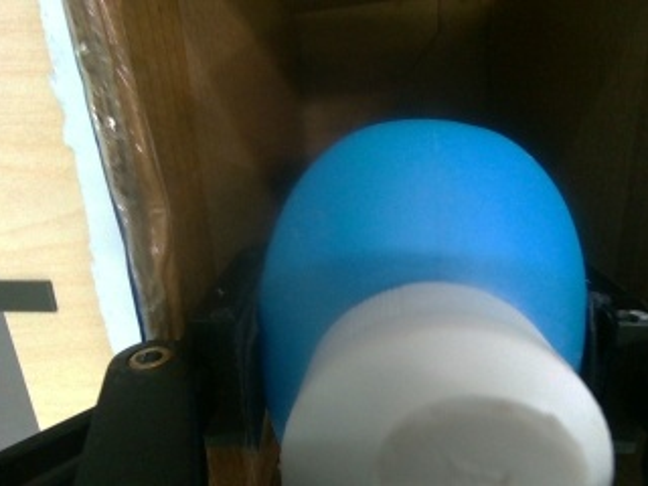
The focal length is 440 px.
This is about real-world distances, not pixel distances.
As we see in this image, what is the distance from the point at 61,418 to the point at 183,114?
0.314m

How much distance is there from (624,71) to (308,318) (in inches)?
3.50

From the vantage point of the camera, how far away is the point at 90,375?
0.304 metres

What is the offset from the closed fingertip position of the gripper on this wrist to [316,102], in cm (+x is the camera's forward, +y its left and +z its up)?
(10.8, 2.1, 7.8)

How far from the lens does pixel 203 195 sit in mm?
97

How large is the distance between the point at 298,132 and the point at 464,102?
0.273 ft

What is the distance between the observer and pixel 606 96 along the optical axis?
0.334 feet

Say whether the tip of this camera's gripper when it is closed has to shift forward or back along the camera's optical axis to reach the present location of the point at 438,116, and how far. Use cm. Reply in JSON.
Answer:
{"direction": "forward", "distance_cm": 10.4}

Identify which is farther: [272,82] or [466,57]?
[466,57]

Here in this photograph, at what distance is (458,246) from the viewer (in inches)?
2.85

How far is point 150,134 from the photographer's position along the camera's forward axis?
0.245 ft

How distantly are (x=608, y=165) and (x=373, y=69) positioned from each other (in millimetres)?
137

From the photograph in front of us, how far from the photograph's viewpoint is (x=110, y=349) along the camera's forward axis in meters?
0.295

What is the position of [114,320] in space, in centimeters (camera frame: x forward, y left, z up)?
(28.3, 13.0, -4.8)

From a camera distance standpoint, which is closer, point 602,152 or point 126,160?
point 126,160

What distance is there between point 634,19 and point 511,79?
86mm

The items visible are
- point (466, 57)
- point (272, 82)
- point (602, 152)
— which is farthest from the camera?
point (466, 57)

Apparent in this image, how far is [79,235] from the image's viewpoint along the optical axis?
27.5cm

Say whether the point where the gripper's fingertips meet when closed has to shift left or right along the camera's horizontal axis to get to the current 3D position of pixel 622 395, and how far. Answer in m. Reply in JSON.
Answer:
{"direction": "right", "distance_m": 0.033}

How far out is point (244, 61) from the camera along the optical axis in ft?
0.420

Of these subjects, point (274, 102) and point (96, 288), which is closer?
point (274, 102)

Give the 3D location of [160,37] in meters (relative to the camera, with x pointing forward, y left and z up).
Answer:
(0.080, 0.029, 0.037)

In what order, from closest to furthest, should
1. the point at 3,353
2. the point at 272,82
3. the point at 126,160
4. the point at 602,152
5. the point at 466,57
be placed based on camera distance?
the point at 126,160 → the point at 602,152 → the point at 272,82 → the point at 466,57 → the point at 3,353

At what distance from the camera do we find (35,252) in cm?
28.3

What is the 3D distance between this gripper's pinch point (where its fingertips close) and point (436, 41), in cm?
14.4

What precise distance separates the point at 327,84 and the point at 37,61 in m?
0.159

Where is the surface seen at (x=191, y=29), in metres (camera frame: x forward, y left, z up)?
(0.092, 0.027, 0.044)
